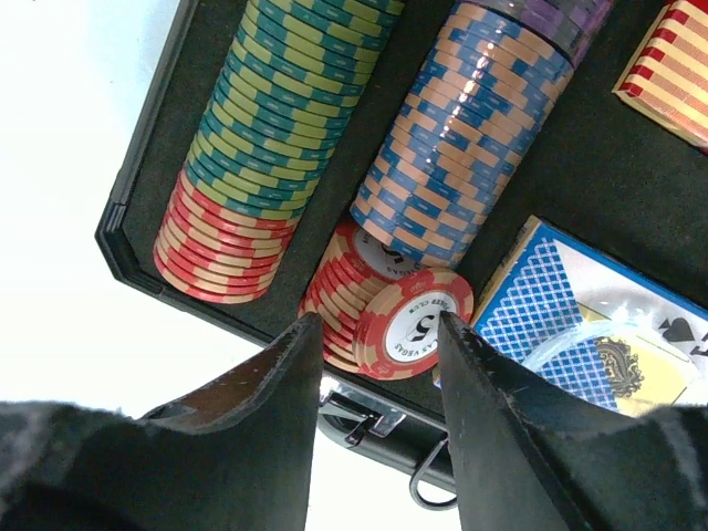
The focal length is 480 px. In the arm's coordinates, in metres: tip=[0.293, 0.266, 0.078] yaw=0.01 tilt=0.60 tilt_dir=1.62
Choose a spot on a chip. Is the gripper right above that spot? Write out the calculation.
Chip: at (399, 323)
Where the gripper would land: (380, 321)
Offset right in the image ≈ 0.006 m
Offset up in the image ≈ 0.002 m
Image right, in the arm's axes = (cos(yaw), sin(yaw)) = (cos(0.01), sin(0.01)) = (1.000, 0.010)
Image up, in the arm's axes = (-sin(yaw), cos(yaw)) = (-0.010, 1.000)
Move = offset right × image right + offset up × image up = 0.006 × (1.000, 0.010) + 0.002 × (-0.010, 1.000) = (0.006, 0.002) m
New position = tip + move = (0.293, 0.266) + (0.006, 0.002) = (0.299, 0.268) m
Length of the move = √(0.006² + 0.002²) = 0.006 m
Lined up (within 0.02 m)? 0.006 < 0.02, so yes
